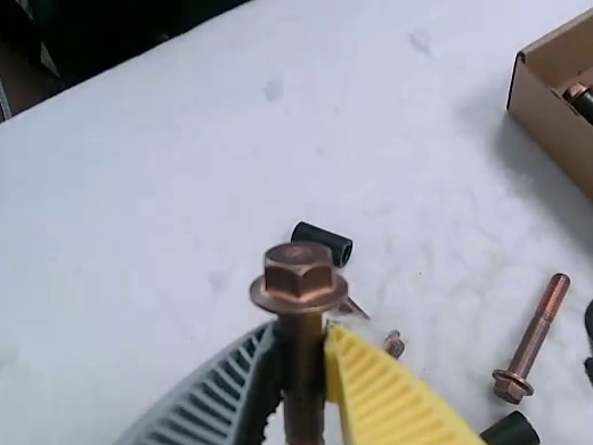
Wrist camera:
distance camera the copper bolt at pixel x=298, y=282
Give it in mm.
Estimated at 108 mm.

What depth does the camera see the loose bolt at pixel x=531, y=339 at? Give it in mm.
About 265 mm.

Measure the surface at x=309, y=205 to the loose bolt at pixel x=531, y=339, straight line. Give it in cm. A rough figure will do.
Straight line: 16 cm.

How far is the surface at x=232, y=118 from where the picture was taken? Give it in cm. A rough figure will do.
The depth is 39 cm.

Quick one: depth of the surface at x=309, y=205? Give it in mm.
Its depth is about 347 mm.

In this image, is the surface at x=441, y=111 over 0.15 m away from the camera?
Yes.

